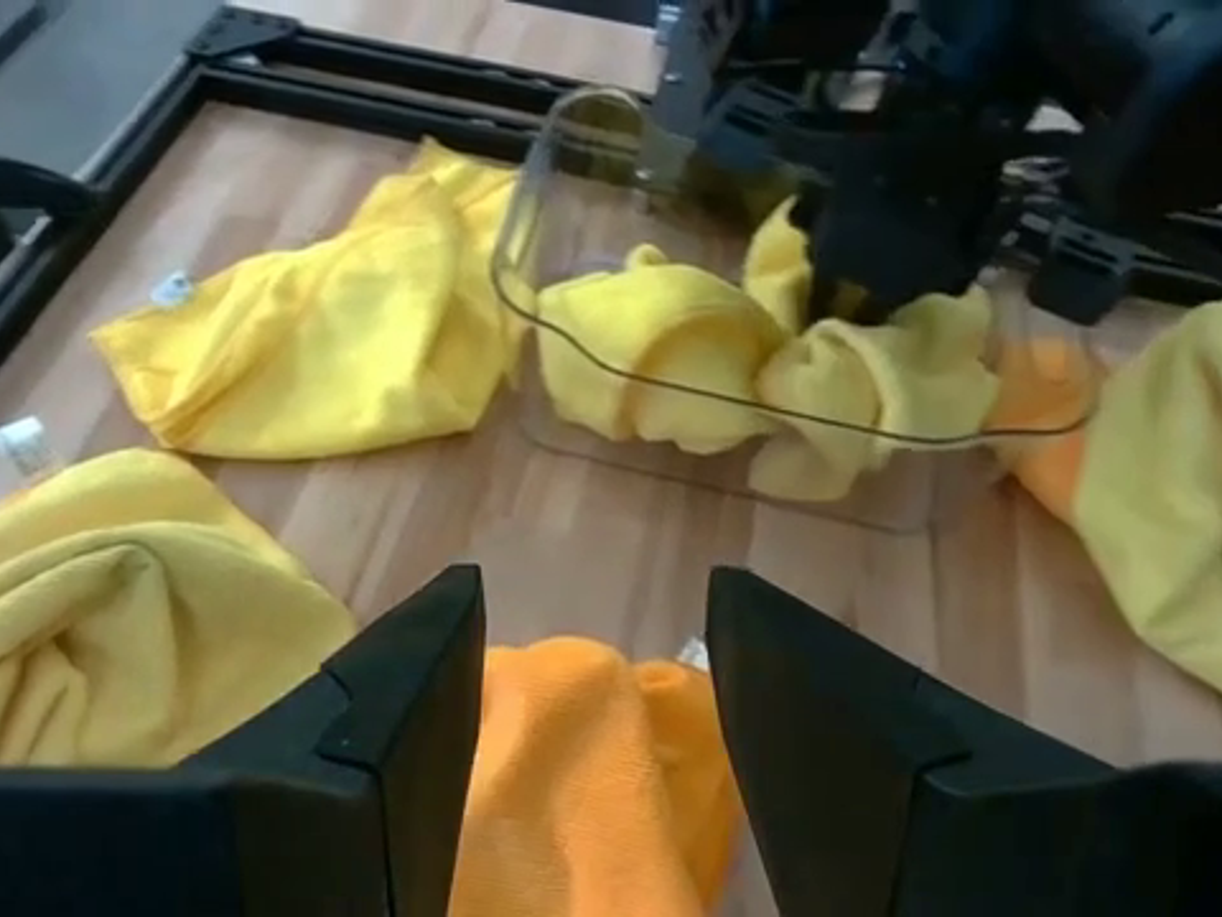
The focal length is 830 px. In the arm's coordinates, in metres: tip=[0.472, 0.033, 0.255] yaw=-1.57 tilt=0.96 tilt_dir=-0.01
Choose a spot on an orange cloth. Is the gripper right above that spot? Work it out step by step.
Orange cloth: at (602, 824)
Spot straight below the gripper: (551, 871)
Offset right in the image ≈ 0.017 m
Offset up in the image ≈ 0.014 m
Image right, in the arm's axes = (cos(yaw), sin(yaw)) = (cos(-1.57), sin(-1.57)) = (0.001, -1.000)
Image up, in the arm's axes = (-sin(yaw), cos(yaw)) = (1.000, 0.001)
Move = offset right × image right + offset up × image up = 0.017 × (0.001, -1.000) + 0.014 × (1.000, 0.001) = (0.014, -0.017) m
Goal = tip + move = (0.472, 0.033) + (0.014, -0.017) = (0.486, 0.016) m
Distance to move = √(0.014² + (-0.017)²) = 0.022 m
Lined up (within 0.02 m)? 0.022 ≥ 0.02, so no
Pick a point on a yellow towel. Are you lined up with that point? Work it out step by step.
Yellow towel: at (329, 352)
Spot straight below the gripper: (551, 871)
Offset right in the image ≈ -0.111 m
Offset up in the image ≈ 0.249 m
Image right, in the arm's axes = (cos(yaw), sin(yaw)) = (cos(-1.57), sin(-1.57)) = (0.001, -1.000)
Image up, in the arm's axes = (-sin(yaw), cos(yaw)) = (1.000, 0.001)
Move = offset right × image right + offset up × image up = -0.111 × (0.001, -1.000) + 0.249 × (1.000, 0.001) = (0.249, 0.111) m
Goal = tip + move = (0.472, 0.033) + (0.249, 0.111) = (0.721, 0.144) m
Distance to move = √(0.249² + 0.111²) = 0.273 m
Lined up (within 0.02 m)? 0.273 ≥ 0.02, so no
